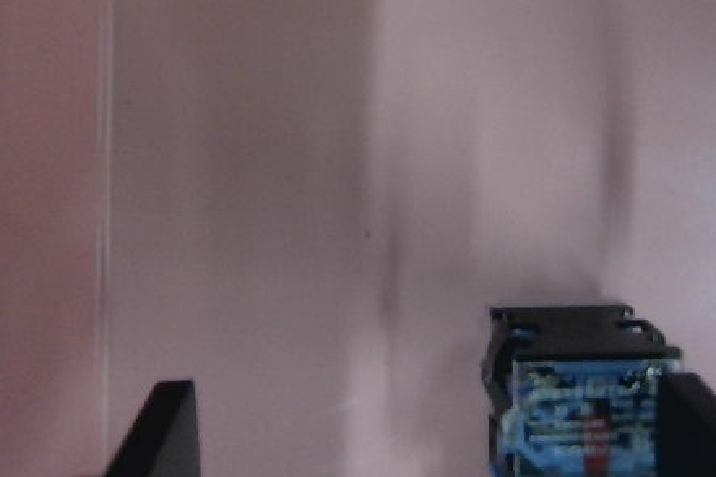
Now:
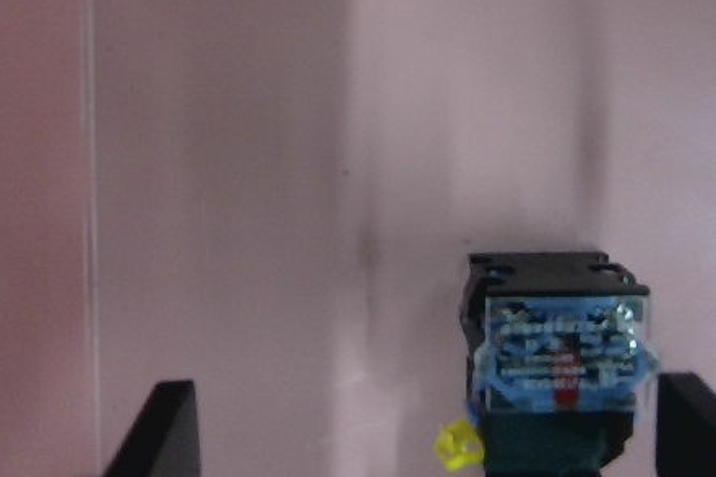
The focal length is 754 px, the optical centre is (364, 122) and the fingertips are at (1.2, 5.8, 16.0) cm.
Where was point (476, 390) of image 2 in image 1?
[502, 453]
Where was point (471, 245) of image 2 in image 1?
[493, 296]
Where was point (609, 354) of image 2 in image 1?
[641, 419]
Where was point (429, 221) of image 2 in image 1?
[450, 269]
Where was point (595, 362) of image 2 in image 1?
[626, 427]
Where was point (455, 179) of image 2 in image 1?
[477, 226]
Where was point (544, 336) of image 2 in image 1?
[574, 401]
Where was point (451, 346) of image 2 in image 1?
[472, 397]
